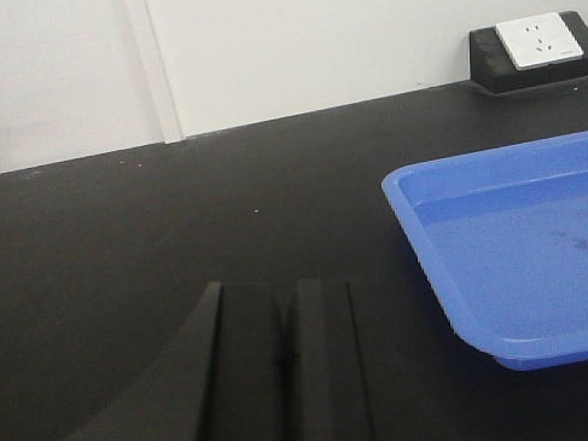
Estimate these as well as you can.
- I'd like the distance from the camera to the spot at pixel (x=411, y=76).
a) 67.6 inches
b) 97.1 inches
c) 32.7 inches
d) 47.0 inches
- c) 32.7 inches
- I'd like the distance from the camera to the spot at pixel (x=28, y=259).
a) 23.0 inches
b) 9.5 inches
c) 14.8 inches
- a) 23.0 inches
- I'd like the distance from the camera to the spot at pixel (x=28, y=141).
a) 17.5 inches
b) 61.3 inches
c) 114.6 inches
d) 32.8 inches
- d) 32.8 inches
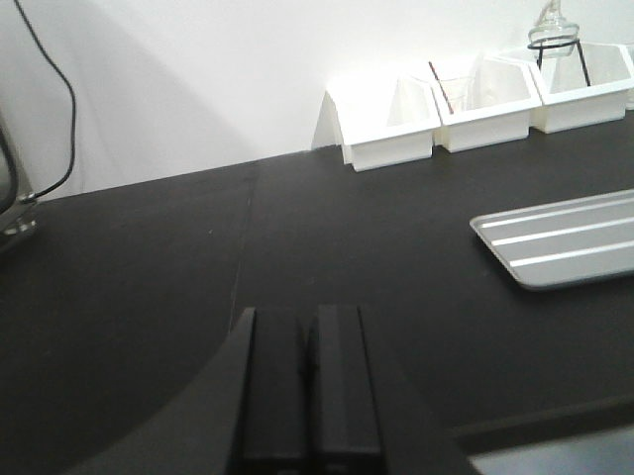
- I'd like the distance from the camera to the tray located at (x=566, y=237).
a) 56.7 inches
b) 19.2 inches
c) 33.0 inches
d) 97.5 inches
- b) 19.2 inches
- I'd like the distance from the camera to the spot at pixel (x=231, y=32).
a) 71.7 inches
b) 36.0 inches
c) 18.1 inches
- b) 36.0 inches
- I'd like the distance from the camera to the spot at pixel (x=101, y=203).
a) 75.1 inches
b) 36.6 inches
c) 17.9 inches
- b) 36.6 inches
